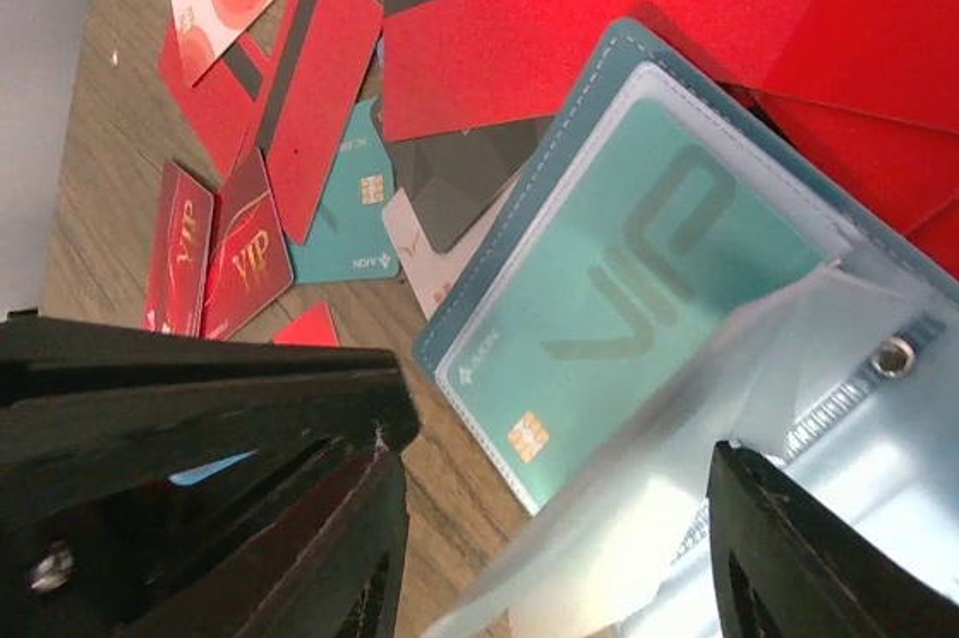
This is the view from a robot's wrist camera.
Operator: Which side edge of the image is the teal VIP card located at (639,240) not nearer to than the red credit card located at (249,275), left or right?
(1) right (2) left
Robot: (2)
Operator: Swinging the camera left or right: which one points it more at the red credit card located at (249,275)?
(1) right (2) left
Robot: (2)
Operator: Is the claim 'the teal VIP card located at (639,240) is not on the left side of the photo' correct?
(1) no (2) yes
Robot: (2)
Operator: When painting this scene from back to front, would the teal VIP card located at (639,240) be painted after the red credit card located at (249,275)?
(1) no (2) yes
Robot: (2)
